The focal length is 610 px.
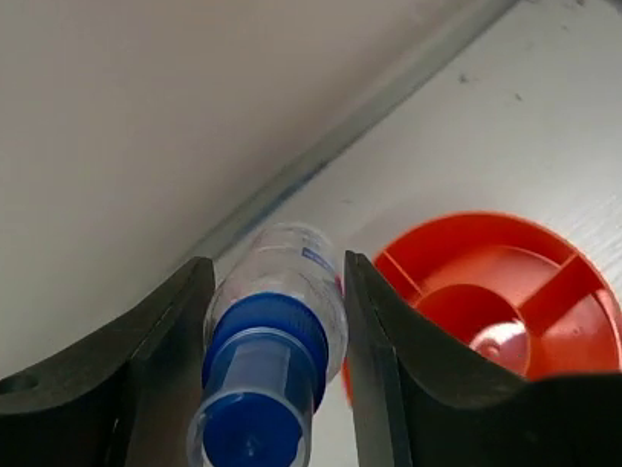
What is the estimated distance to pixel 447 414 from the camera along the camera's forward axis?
0.157 feet

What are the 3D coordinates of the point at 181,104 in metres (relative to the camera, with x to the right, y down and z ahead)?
(-0.089, -0.089, 0.408)

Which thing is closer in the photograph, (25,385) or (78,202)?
(25,385)

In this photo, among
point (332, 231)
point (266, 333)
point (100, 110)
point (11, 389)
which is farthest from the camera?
point (332, 231)

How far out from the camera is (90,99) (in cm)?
36.6

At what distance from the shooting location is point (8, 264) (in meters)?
0.443

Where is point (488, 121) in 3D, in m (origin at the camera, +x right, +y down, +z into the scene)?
(0.132, -0.084, 0.447)

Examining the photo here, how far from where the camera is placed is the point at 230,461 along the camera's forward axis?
0.086 m

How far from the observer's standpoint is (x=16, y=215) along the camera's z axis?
16.07 inches

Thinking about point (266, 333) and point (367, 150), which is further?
point (367, 150)

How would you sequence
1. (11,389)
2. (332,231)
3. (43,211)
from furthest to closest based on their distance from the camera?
(332,231)
(43,211)
(11,389)

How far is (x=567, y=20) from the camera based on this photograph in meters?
0.441

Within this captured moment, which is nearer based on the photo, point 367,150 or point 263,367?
point 263,367

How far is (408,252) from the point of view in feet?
1.157

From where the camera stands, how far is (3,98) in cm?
33.3

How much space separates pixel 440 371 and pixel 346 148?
1.397 feet

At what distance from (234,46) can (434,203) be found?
0.602 ft

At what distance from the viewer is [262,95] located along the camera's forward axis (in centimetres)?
44.2

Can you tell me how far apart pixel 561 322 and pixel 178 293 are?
10.52 inches

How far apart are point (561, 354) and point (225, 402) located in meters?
0.281

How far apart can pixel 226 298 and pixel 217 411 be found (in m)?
0.032

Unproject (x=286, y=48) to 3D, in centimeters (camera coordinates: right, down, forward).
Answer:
(-1.7, -13.1, 41.7)

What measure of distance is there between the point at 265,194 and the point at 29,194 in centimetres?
19.1
